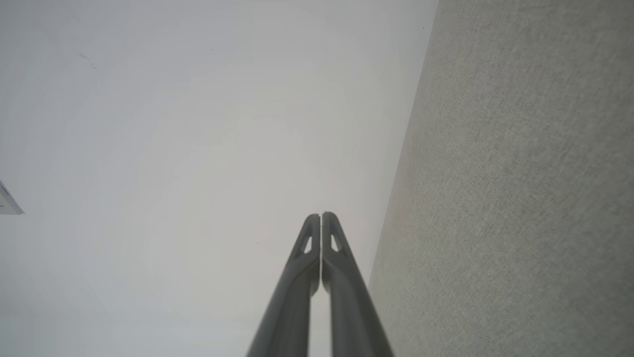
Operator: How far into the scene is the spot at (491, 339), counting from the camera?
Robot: About 17.7 centimeters.
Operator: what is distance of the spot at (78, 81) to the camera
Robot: About 44.9 centimeters.
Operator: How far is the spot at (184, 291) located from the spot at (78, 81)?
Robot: About 55.7 centimeters.
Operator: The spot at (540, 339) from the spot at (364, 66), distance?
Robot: About 47.5 centimeters.
